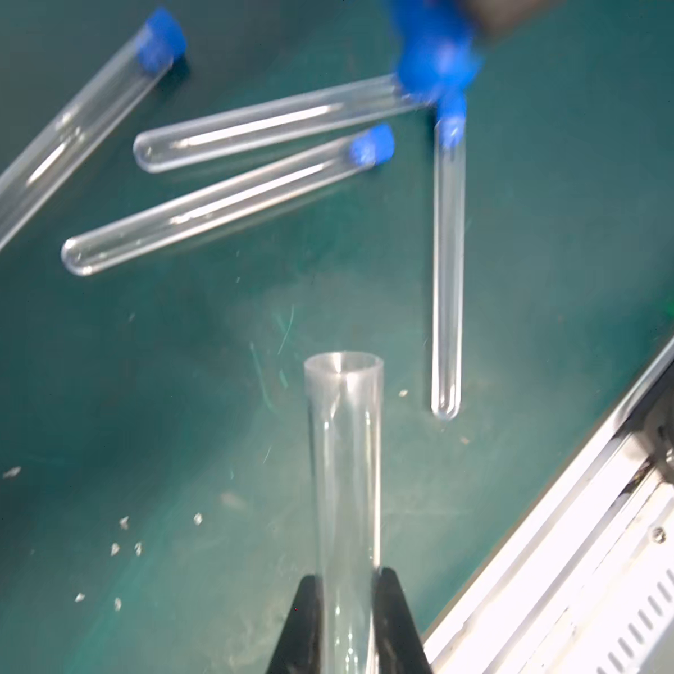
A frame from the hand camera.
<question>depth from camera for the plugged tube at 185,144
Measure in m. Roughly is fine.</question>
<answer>0.17</answer>
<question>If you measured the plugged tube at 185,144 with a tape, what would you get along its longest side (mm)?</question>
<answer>138</answer>
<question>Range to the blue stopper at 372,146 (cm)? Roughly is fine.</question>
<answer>19</answer>
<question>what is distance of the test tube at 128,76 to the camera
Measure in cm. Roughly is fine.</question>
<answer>17</answer>
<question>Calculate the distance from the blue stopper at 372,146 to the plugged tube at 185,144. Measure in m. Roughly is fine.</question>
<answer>0.09</answer>
